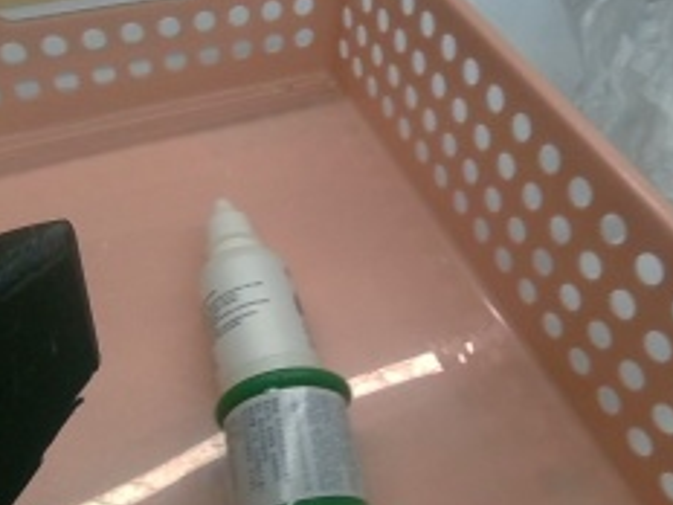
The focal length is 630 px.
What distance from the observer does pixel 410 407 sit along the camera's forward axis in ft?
0.674

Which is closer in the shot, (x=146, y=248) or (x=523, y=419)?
(x=523, y=419)

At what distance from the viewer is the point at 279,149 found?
0.279m

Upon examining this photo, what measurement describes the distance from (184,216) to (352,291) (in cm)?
7.4

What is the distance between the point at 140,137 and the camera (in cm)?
27.8

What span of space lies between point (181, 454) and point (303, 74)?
18.7cm

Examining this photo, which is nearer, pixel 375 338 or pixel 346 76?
pixel 375 338

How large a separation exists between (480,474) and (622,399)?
0.049 m

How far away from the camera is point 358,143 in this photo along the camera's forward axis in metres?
0.283

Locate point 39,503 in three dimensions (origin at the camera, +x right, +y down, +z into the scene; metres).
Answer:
(-0.085, 0.072, 0.182)

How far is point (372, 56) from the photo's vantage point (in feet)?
0.886

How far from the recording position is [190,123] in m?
0.285

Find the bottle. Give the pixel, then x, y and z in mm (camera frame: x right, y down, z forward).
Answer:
(277, 442), at (-15, 48, 159)

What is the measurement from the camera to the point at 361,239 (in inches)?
9.82

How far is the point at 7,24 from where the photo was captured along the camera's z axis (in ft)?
0.800

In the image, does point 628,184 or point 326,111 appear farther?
point 326,111

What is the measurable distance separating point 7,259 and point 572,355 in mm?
172

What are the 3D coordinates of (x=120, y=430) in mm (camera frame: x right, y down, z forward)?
(-66, 55, 196)
